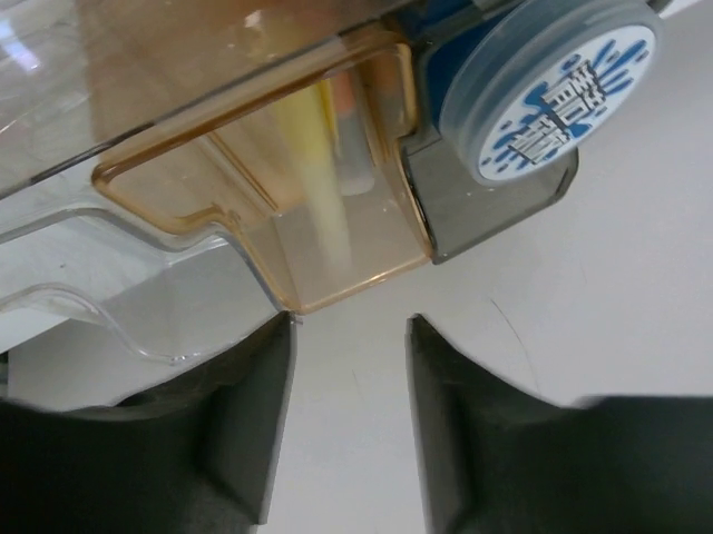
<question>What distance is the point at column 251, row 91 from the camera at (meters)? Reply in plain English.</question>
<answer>0.095 metres or so.</answer>
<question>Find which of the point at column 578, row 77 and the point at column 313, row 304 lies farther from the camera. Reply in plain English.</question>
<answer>The point at column 313, row 304 is the more distant one.</answer>
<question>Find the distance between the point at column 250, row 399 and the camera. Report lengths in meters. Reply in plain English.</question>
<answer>0.098 metres or so.</answer>
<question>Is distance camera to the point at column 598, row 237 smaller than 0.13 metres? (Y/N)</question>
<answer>N</answer>
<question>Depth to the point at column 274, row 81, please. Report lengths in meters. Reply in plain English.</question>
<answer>Depth: 0.094 metres.</answer>
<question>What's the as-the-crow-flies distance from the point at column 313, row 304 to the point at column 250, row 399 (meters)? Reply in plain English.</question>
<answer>Roughly 0.144 metres.</answer>
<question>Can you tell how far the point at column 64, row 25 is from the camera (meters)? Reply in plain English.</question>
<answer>Close to 0.124 metres.</answer>
